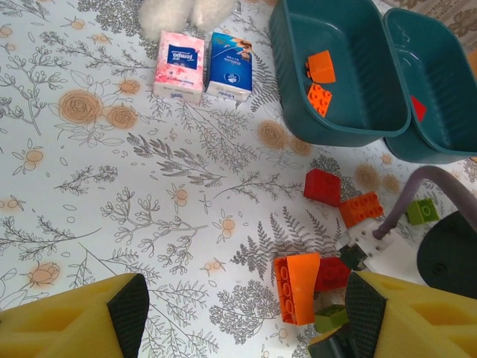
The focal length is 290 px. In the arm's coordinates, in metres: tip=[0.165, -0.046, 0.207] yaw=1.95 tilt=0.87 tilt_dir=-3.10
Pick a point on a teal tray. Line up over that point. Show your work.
Teal tray: pixel (368, 111)
Where the gripper would land: (168, 288)
Error right in the image ≈ 0.266 m
Error up in the image ≈ 0.236 m
Image right, in the arm's axes = (cos(yaw), sin(yaw)) = (cos(1.95), sin(1.95)) = (-0.370, 0.929)
Image up, in the arm's axes = (-sin(yaw), cos(yaw)) = (-0.929, -0.370)
Move = error right × image right + error up × image up = 0.266 × (-0.370, 0.929) + 0.236 × (-0.929, -0.370) = (-0.318, 0.160) m
New position = tip + move = (0.165, -0.046) + (-0.318, 0.160) = (-0.153, 0.114) m
Length of the move = √((-0.318)² + 0.160²) = 0.356 m
Lined up already (within 0.02 m)? 0.356 ≥ 0.02, so no
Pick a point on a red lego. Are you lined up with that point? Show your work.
Red lego: pixel (322, 184)
Where the gripper would land: (168, 288)
Error right in the image ≈ 0.168 m
Error up in the image ≈ 0.113 m
Image right, in the arm's axes = (cos(yaw), sin(yaw)) = (cos(1.95), sin(1.95)) = (-0.370, 0.929)
Image up, in the arm's axes = (-sin(yaw), cos(yaw)) = (-0.929, -0.370)
Move = error right × image right + error up × image up = 0.168 × (-0.370, 0.929) + 0.113 × (-0.929, -0.370) = (-0.167, 0.114) m
New position = tip + move = (0.165, -0.046) + (-0.167, 0.114) = (-0.002, 0.068) m
Length of the move = √((-0.167)² + 0.114²) = 0.202 m
Lined up (within 0.02 m)? 0.202 ≥ 0.02, so no
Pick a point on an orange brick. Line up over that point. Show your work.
Orange brick: pixel (365, 206)
Where the gripper would land: (168, 288)
Error right in the image ≈ 0.227 m
Error up in the image ≈ 0.089 m
Image right, in the arm's axes = (cos(yaw), sin(yaw)) = (cos(1.95), sin(1.95)) = (-0.370, 0.929)
Image up, in the arm's axes = (-sin(yaw), cos(yaw)) = (-0.929, -0.370)
Move = error right × image right + error up × image up = 0.227 × (-0.370, 0.929) + 0.089 × (-0.929, -0.370) = (-0.167, 0.178) m
New position = tip + move = (0.165, -0.046) + (-0.167, 0.178) = (-0.002, 0.132) m
Length of the move = √((-0.167)² + 0.178²) = 0.244 m
Lined up already (within 0.02 m)? 0.244 ≥ 0.02, so no
